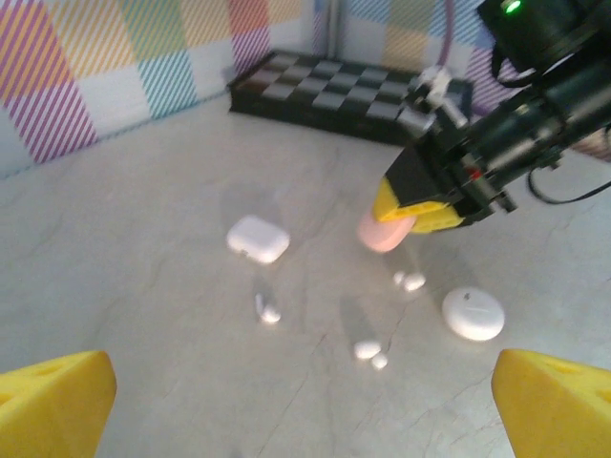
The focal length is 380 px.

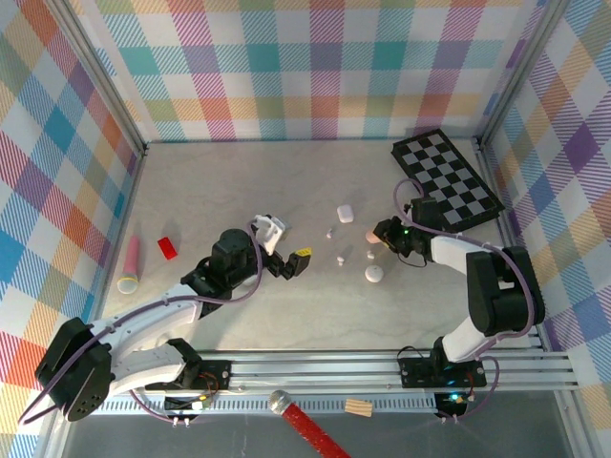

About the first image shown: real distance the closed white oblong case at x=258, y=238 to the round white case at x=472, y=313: 20.0 cm
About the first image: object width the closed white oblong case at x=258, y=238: 5.8 cm
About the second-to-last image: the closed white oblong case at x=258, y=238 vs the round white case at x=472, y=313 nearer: the round white case
